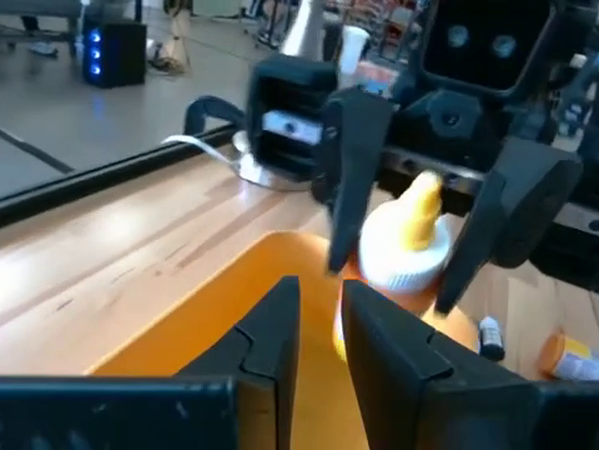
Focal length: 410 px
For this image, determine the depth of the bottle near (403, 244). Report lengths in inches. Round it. about 5 in
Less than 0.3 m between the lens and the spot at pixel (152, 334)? yes
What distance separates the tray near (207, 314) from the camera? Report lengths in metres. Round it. about 0.22 m
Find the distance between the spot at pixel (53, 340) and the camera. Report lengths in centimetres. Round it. about 26 cm
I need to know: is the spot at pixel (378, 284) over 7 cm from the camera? yes
